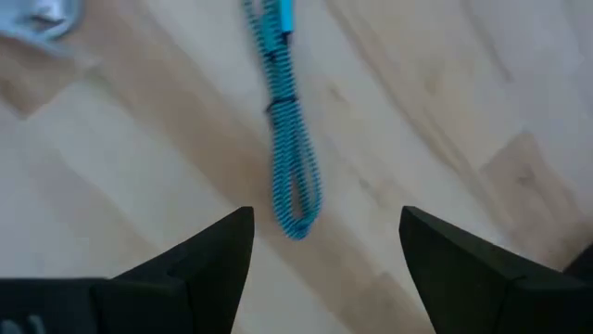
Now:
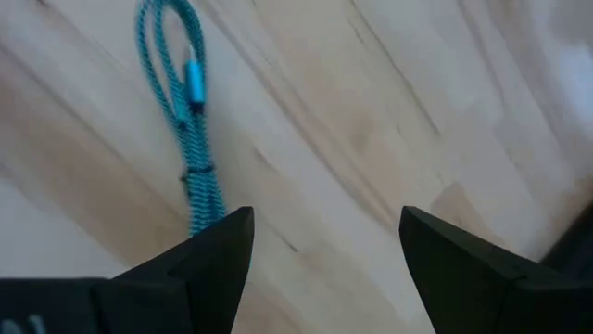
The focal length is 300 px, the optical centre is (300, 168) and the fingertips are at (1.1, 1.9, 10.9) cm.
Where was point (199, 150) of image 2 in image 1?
[285, 80]
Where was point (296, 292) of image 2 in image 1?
[367, 231]
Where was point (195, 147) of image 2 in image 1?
[280, 77]
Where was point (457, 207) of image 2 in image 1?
[526, 157]
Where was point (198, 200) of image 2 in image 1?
[282, 132]
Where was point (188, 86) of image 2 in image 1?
[280, 13]
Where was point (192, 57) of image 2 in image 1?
out of view
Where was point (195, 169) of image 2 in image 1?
[281, 98]
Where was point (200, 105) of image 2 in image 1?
[289, 33]
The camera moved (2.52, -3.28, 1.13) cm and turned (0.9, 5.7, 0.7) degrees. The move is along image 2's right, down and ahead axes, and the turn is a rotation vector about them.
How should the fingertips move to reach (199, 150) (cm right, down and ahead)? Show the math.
Same point in image 1: (285, 80)
Lens distortion: small
With the camera's turn undone = (285, 80) rotated by (-0.9, -5.7, -0.7) degrees = (254, 85)
Shift in y = 85 - 150 = -65 px
Pixels from centre = 85 - 168 = -83 px
Depth = (focal length · move down - pixels from centre · move ahead) / shift = (300 · (-3.28) - (-83) · 1.13) / (-65) = (-984 - (-93.79)) / (-65) = -890.21 / (-65) = 13.7 cm
Right of the camera = (x - centre x) · depth / focal length = (199 - 300) · 13.7 / 300 = -4.6 cm
Down from the camera = (y - centre y) · depth / focal length = (150 - 168) · 13.7 / 300 = -0.8 cm
From the fingertips = (right, down, depth) - fingertips = (-4.6, -0.8, 13.7) - (1.1, 1.9, 10.9) = (-5.7, -2.7, 2.8) cm
Would closing now pinch that exact spot? no
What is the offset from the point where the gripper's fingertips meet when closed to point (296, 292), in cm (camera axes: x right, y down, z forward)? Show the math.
Same point in image 1: (367, 231)
Lens distortion: small
With the camera's turn undone = (367, 231) rotated by (-0.9, -5.7, -0.7) degrees = (337, 234)
Shift in y = 234 - 292 = -58 px
Pixels from centre = 234 - 168 = 66 px
Depth = (focal length · move down - pixels from centre · move ahead) / shift = (300 · (-3.28) - 66 · 1.13) / (-58) = (-984 - 74.58) / (-58) = -1058.58 / (-58) = 18.3 cm
Right of the camera = (x - centre x) · depth / focal length = (296 - 300) · 18.3 / 300 = -0.2 cm
Down from the camera = (y - centre y) · depth / focal length = (292 - 168) · 18.3 / 300 = 7.6 cm
From the fingertips = (right, down, depth) - fingertips = (-0.2, 7.6, 18.3) - (1.1, 1.9, 10.9) = (-1.3, 5.7, 7.4) cm
Would closing now pinch that exact spot? no
